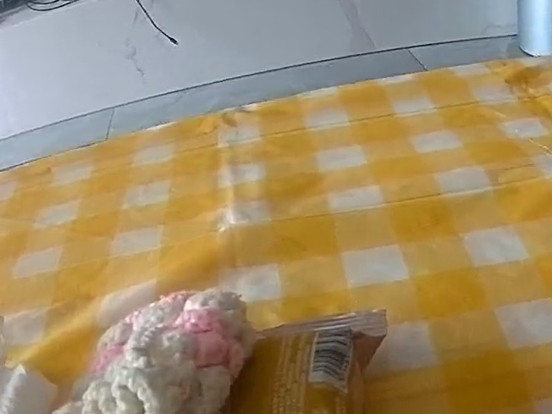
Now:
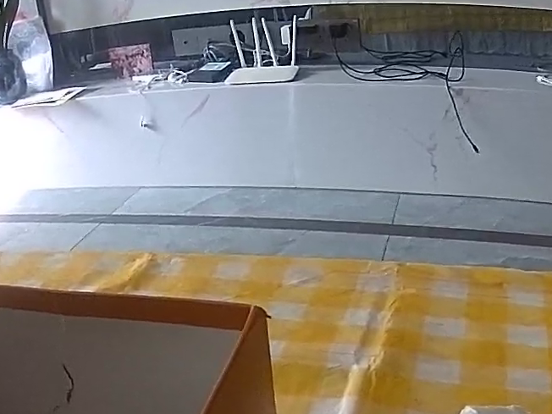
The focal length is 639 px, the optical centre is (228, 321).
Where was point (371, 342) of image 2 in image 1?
out of view
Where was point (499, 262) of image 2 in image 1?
hidden
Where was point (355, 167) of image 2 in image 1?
[63, 96]
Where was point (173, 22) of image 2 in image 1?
out of view
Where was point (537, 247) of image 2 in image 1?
hidden
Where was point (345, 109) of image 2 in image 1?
[36, 44]
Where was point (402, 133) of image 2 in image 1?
[99, 49]
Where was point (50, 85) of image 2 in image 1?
out of view
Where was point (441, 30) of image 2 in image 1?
out of view
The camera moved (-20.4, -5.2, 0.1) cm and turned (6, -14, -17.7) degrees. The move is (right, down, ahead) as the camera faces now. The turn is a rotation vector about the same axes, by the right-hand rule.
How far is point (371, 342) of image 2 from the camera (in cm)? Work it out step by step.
Match in image 1: out of view, so can't triangulate
Depth by eye ≈ 42.9 cm
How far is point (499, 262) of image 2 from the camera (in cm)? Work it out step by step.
Match in image 1: hidden, so can't triangulate
Depth by eye ≈ 127.4 cm
